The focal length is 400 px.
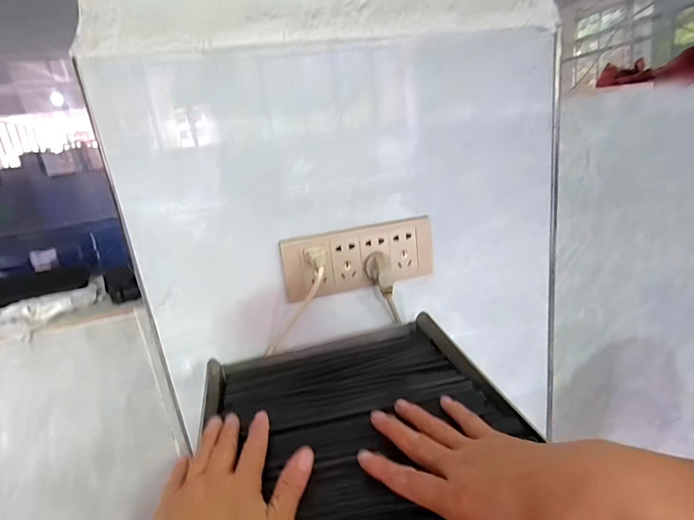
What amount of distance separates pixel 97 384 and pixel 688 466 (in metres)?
0.64

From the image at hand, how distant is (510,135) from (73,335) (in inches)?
24.99

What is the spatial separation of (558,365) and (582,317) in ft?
0.36

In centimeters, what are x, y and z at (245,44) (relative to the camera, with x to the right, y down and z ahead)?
(-10.4, -22.2, 41.0)

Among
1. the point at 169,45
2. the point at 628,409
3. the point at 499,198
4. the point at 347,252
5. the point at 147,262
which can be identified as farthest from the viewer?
the point at 628,409

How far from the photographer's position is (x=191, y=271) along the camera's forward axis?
0.46 metres

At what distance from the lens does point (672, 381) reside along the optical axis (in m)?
0.85

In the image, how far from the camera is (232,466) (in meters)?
0.29

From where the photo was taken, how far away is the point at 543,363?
2.045ft

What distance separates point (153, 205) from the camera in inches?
16.77

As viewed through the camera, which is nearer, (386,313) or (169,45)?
(169,45)

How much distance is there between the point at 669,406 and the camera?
0.86 meters

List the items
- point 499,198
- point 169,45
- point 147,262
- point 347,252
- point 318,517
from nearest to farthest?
1. point 318,517
2. point 169,45
3. point 147,262
4. point 347,252
5. point 499,198

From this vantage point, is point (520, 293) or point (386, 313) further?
point (520, 293)

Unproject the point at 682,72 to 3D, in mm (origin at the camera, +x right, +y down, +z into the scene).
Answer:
(619, -347, 727)

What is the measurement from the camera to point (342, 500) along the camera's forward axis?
274mm

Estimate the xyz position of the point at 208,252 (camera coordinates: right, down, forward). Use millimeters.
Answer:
(-159, -8, 456)

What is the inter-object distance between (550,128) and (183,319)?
526mm

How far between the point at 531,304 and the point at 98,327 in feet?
2.01

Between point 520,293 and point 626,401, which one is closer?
point 520,293

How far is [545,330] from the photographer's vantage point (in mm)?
608

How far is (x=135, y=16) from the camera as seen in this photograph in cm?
38.3

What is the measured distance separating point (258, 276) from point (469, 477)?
0.32 metres
